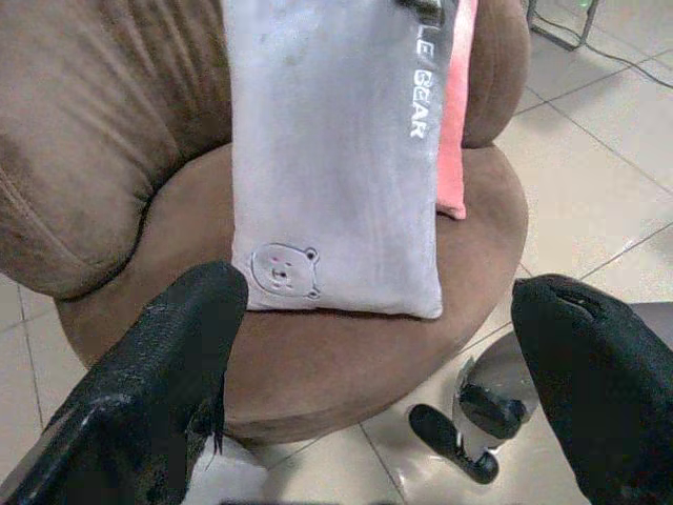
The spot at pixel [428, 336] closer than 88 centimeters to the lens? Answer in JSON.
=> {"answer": true}
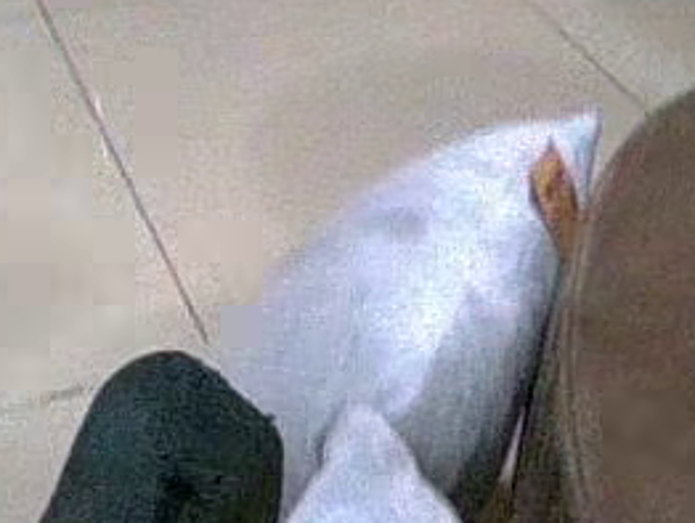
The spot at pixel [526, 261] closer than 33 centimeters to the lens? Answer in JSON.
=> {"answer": false}
